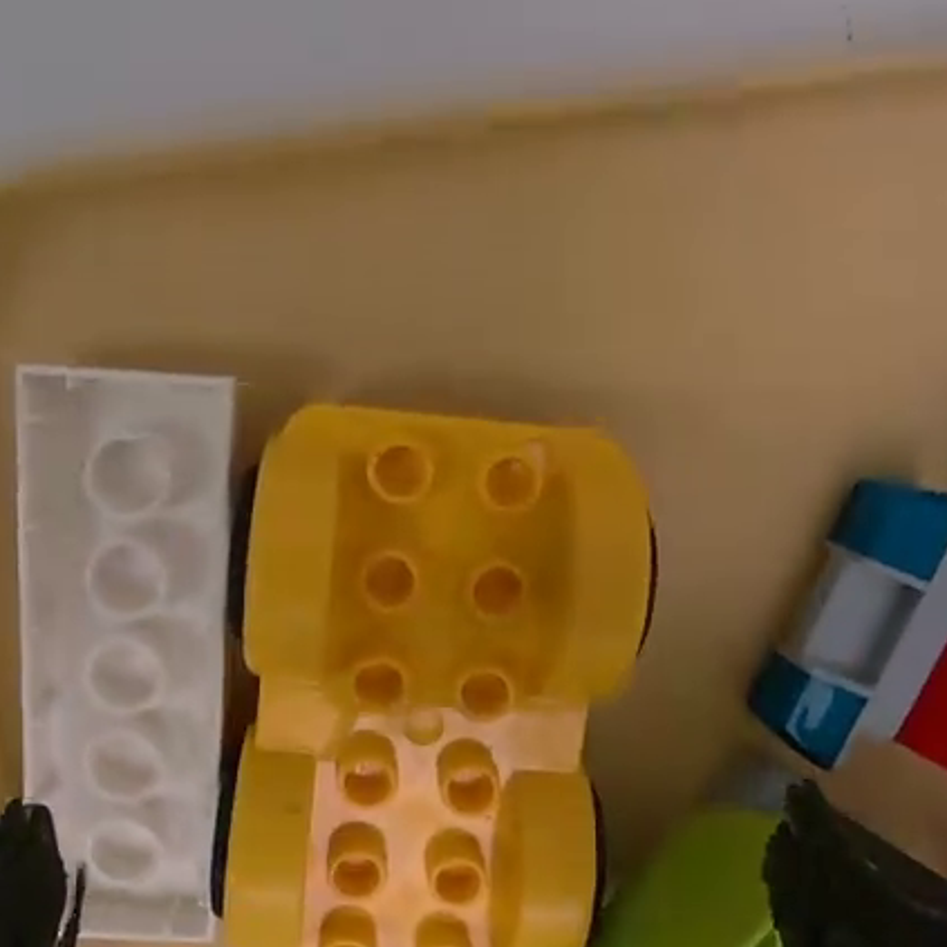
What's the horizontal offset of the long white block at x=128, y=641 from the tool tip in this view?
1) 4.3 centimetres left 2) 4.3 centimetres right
1) 4.3 centimetres left
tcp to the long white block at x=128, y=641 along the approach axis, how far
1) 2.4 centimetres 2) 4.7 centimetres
2) 4.7 centimetres
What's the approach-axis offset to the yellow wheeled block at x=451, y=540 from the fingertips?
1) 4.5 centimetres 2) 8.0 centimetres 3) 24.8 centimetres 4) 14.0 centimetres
1) 4.5 centimetres
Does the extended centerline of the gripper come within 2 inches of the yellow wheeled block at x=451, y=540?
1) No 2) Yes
2) Yes
